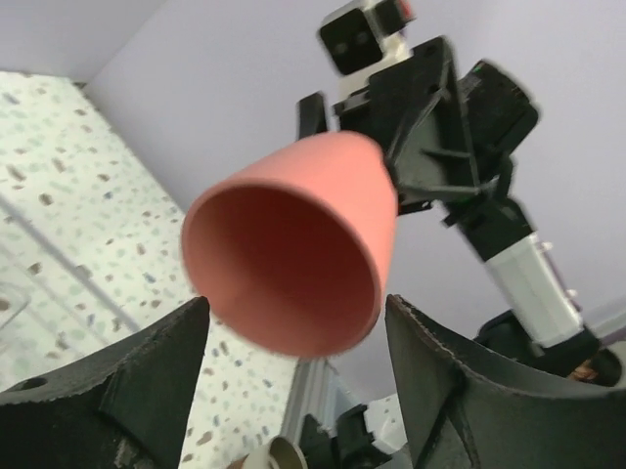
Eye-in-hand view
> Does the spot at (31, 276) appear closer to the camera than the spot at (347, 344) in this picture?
no
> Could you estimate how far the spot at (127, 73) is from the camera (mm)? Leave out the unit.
751
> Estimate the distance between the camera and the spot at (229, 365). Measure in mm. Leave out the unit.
618
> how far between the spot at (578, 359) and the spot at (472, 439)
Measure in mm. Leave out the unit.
477
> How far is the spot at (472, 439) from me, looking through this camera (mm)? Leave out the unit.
70
